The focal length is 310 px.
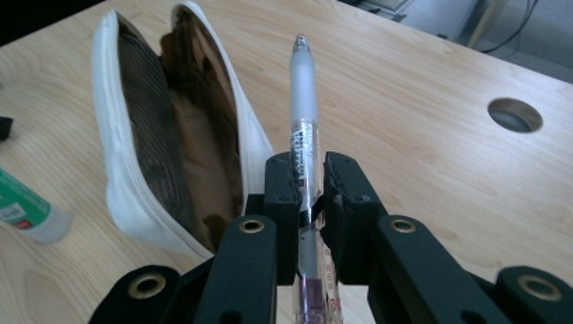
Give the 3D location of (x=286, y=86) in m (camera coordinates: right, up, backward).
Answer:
(0.000, 0.084, -0.336)

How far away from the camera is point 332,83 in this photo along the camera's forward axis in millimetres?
338

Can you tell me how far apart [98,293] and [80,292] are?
0.014m

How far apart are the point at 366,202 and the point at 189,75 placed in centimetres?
29.9

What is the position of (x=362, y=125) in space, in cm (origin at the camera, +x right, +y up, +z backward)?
(7.4, 3.6, -30.0)

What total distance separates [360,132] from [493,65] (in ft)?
0.645

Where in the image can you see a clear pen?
(303,132)

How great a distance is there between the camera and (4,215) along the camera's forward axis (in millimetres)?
196

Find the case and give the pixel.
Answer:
(163, 132)

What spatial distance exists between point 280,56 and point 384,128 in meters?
0.156

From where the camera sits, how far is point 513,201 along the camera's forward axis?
249 millimetres

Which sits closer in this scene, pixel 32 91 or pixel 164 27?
pixel 32 91

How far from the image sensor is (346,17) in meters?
0.416

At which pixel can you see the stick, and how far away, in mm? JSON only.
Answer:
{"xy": [18, 205], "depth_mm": 198}

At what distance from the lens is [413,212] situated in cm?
24.5

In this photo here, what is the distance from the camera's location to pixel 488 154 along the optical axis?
277mm

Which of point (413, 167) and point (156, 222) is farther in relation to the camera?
point (413, 167)

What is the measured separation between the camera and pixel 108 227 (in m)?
0.242

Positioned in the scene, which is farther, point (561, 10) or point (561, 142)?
point (561, 10)

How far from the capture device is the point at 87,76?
1.162 ft
